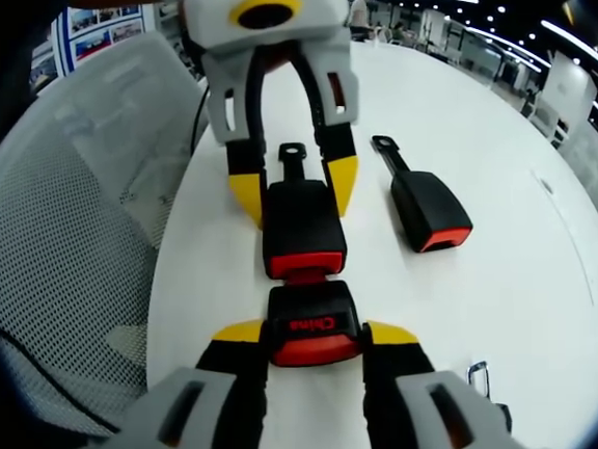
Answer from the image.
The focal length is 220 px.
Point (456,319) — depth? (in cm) 11.8 cm
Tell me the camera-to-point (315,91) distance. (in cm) 11.8 cm
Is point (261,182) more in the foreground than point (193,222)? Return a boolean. True
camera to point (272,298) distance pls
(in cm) 11.6 cm
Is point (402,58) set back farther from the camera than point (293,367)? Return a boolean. True
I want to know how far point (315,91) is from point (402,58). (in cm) 97.2 cm
